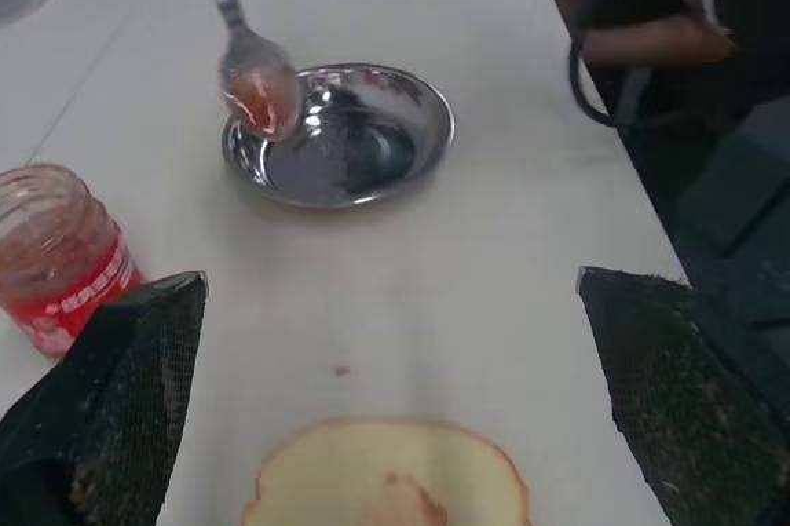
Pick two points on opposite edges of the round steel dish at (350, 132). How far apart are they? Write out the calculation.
Physical span ≈ 13.4 cm
Opposite edges: (226, 160), (450, 110)
Span in the image = √((450 − 226)² + (160 − 110)²) = 230 px
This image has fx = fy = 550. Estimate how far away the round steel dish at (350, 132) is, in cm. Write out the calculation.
Depth = focal length × physical span / span in the image = 550 × 13.4 / 230 = 32.0 cm
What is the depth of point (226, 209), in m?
0.320
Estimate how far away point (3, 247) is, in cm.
20.3
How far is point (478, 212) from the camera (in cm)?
30.1
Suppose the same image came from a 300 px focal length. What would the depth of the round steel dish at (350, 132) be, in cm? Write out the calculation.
Depth = focal length × physical span / span in the image = 300 × 13.4 / 230 = 17.5 cm
